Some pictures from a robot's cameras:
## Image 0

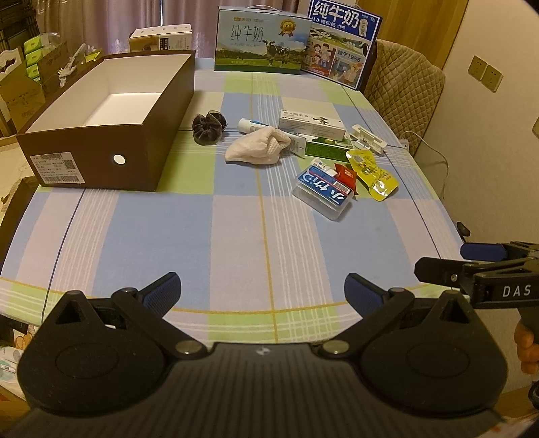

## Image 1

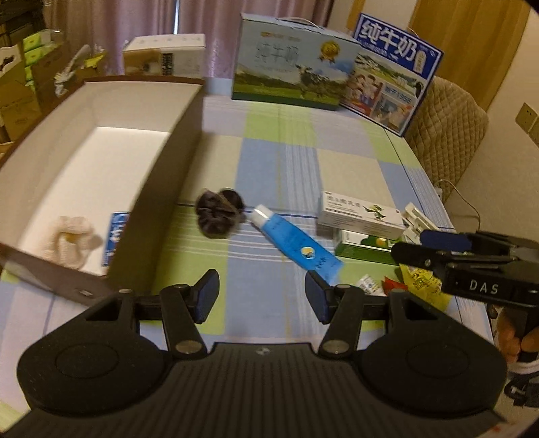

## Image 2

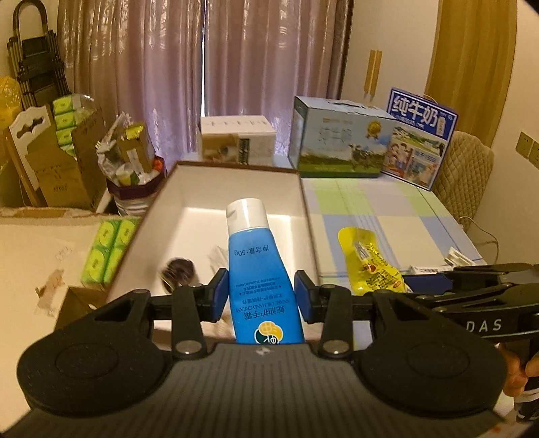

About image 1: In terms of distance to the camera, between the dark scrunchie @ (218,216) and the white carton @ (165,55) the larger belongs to the white carton.
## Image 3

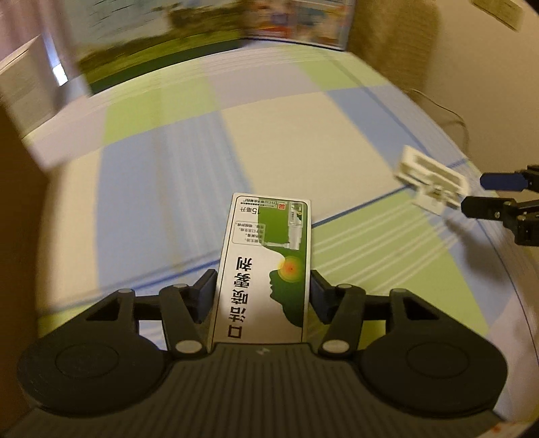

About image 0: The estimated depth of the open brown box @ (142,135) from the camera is 25.9 centimeters.
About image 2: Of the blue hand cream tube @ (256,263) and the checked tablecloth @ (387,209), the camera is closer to the blue hand cream tube.
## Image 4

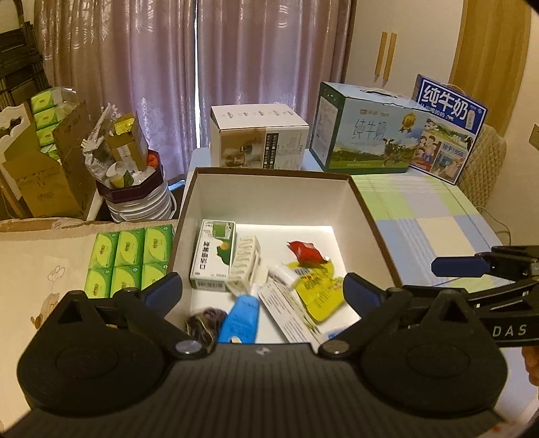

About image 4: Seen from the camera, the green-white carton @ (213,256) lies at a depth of 33.4 centimeters.
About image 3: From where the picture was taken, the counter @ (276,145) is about 23.4 centimeters away.
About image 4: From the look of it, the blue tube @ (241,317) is 27.6 centimeters from the camera.
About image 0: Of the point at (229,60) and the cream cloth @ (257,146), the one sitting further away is the point at (229,60).
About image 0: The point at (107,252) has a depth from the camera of 26.4 centimeters.
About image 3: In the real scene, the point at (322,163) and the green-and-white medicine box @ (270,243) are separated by 12.1 centimeters, point to point.
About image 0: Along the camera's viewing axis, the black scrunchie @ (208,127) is 41.8 centimeters out.
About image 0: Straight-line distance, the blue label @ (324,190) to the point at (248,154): 12.8 centimeters.
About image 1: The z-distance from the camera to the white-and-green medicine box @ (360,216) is 29.6 centimeters.
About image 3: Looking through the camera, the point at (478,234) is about 18.7 centimeters away.
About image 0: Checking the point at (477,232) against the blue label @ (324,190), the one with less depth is the blue label @ (324,190).
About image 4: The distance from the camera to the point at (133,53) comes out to 99.0 centimeters.
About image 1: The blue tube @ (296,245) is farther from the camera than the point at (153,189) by 8.8 centimeters.
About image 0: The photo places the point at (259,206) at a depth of 34.7 centimeters.
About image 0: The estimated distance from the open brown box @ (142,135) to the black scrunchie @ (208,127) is 17.7 centimeters.
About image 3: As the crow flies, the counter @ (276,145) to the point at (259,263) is 14.0 centimeters.
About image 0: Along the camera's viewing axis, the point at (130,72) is 46.1 centimeters out.
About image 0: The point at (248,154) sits 37.7 centimeters from the camera.
